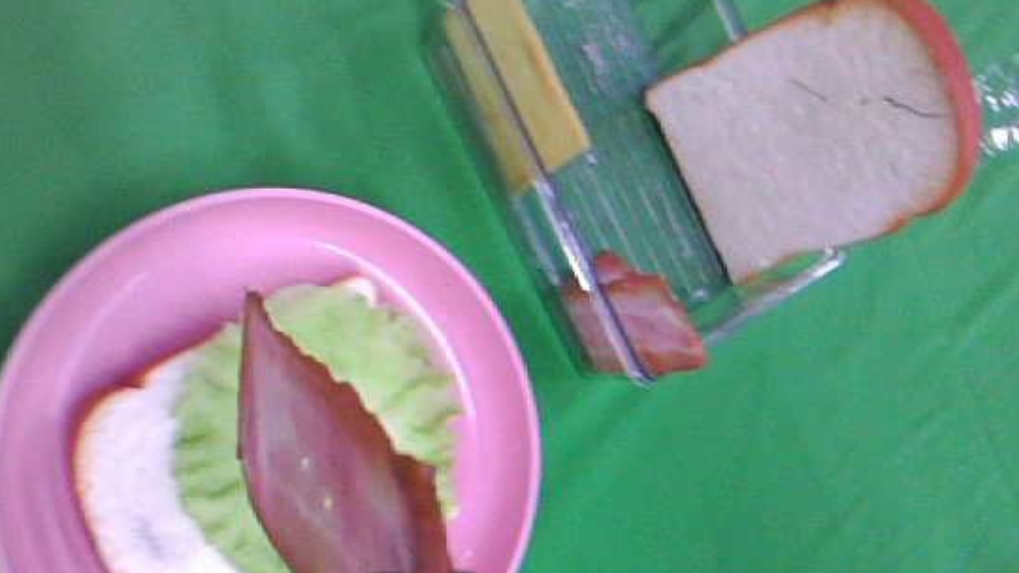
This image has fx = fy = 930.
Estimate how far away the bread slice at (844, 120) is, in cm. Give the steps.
Actual span ≈ 12.6 cm
Endpoints: (692, 194), (965, 62)
Span in the image = √((965 - 692)² + (194 - 62)²) = 303 px
Distance from the camera = focal length · actual span / span in the image = 930 · 12.6 / 303 = 38.7 cm
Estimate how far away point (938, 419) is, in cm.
51.6
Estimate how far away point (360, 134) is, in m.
0.40
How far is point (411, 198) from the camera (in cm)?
40.3
